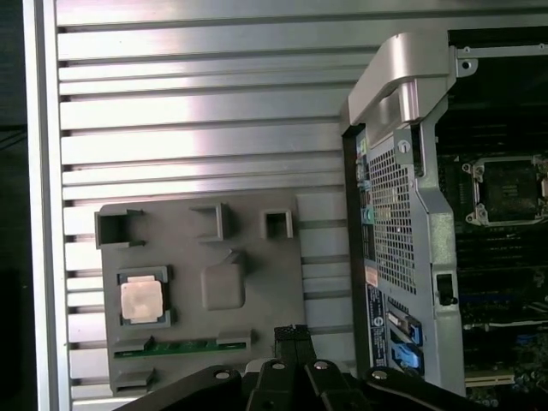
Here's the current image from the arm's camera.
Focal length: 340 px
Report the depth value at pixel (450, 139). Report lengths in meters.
Looks like 0.366 m.
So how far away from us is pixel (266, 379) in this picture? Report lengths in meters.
Roughly 0.099 m from the viewpoint.
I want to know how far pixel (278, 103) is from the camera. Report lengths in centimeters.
Its depth is about 38.8 cm.
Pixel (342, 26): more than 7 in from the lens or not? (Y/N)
Y
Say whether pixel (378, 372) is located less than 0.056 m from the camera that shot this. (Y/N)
N
